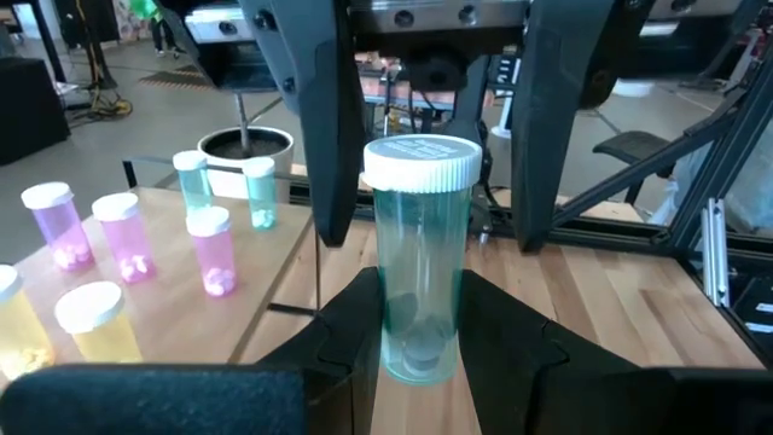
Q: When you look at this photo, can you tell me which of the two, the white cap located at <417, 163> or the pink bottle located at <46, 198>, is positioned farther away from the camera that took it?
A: the pink bottle
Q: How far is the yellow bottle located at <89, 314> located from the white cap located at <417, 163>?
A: 18.8 cm
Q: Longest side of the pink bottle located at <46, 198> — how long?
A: 6.8 cm
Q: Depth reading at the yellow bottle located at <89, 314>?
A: 18.4 cm
